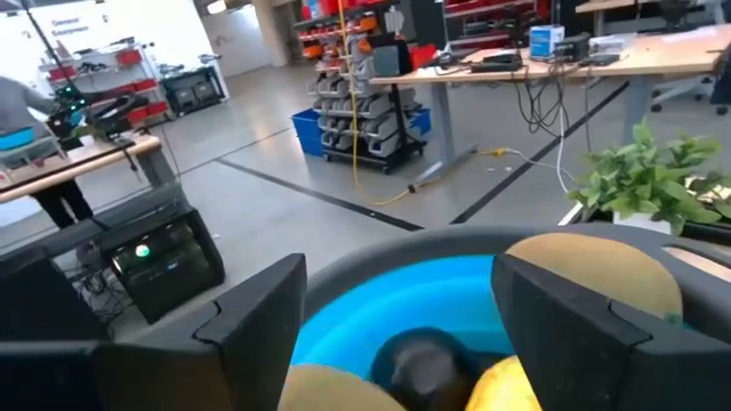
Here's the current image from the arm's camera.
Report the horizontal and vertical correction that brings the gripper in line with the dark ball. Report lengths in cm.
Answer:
right 1.3; down 7.1
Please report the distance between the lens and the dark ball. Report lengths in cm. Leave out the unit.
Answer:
17.4
